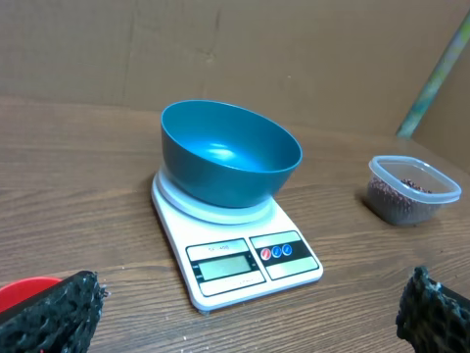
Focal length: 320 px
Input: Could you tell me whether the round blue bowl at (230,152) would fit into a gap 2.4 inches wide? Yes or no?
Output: no
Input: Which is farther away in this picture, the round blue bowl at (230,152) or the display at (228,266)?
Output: the round blue bowl
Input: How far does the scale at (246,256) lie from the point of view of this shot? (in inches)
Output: 12.8 inches
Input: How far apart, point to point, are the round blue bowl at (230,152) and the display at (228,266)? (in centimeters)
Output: 18.4 centimeters
